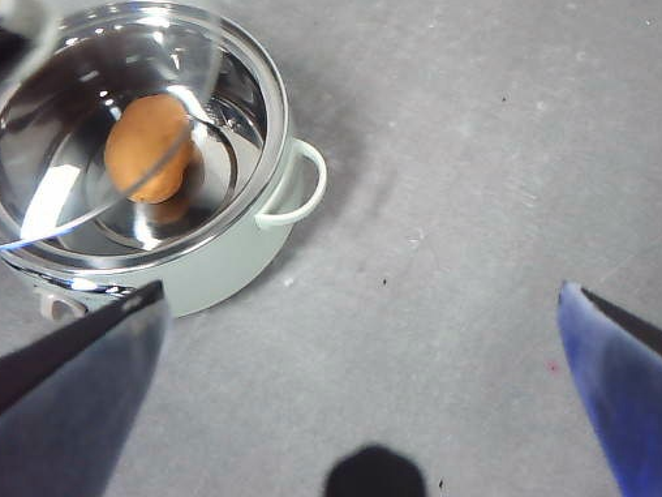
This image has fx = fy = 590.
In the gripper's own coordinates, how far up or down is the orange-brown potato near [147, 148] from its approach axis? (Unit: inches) down 2.7 inches
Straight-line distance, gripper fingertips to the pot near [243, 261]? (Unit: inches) 13.2 inches
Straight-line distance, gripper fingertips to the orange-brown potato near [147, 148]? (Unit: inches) 14.6 inches
